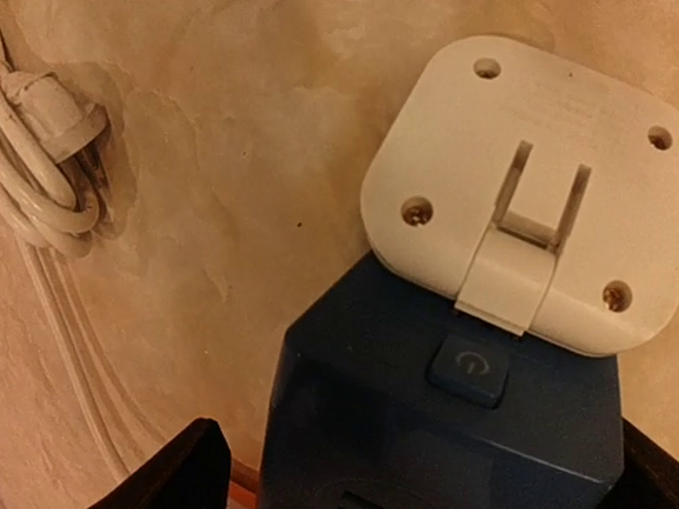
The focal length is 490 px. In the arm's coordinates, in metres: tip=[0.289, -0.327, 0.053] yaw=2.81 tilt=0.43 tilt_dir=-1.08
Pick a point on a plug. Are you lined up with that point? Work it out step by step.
Plug: at (62, 122)
Where the gripper would land: (403, 443)
Gap right in the picture ≈ -0.124 m
Gap up in the picture ≈ 0.072 m
Picture right, in the arm's axes = (cos(yaw), sin(yaw)) = (cos(2.81), sin(2.81)) = (-0.946, 0.326)
Picture up, in the arm's axes = (-sin(yaw), cos(yaw)) = (-0.326, -0.946)
Move = gap right × picture right + gap up × picture up = -0.124 × (-0.946, 0.326) + 0.072 × (-0.326, -0.946) = (0.094, -0.109) m
Target = tip + move = (0.289, -0.327) + (0.094, -0.109) = (0.383, -0.436) m
Distance to move = √(0.094² + (-0.109)²) = 0.144 m
Lined up (within 0.02 m)? 0.144 ≥ 0.02, so no
